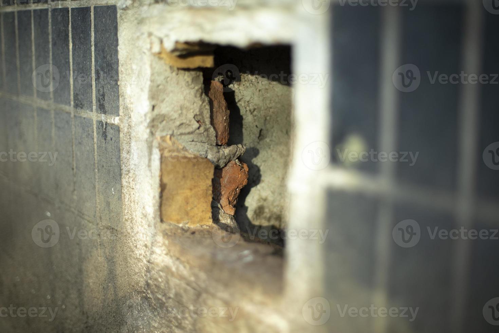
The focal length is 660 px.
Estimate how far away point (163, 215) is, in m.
0.65
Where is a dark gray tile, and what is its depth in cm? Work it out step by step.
Position in the image: (430, 98)
Edge pixels: (427, 185), (433, 5)
Span in the image = sqrt((433 - 427)^2 + (185 - 5)^2) = 180 px
Physical span: about 12.7 cm
Depth = focal length * physical span / span in the image = 660 * 12.7 / 180 = 46.6 cm
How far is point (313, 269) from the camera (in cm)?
51.9
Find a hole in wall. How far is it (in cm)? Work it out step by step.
Position in the image: (243, 125)
Edge pixels: (225, 46), (262, 241)
Span in the image = sqrt((262 - 225)^2 + (241 - 46)^2) = 198 px
Physical span: about 25.1 cm
Depth = focal length * physical span / span in the image = 660 * 25.1 / 198 = 83.7 cm
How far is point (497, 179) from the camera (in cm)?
45.8
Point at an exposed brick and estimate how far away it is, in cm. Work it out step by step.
Position in the image: (184, 185)
Edge pixels: (170, 137), (193, 224)
Span in the image = sqrt((193 - 170)^2 + (224 - 137)^2) = 90 px
Physical span: about 9.1 cm
Depth = focal length * physical span / span in the image = 660 * 9.1 / 90 = 66.7 cm
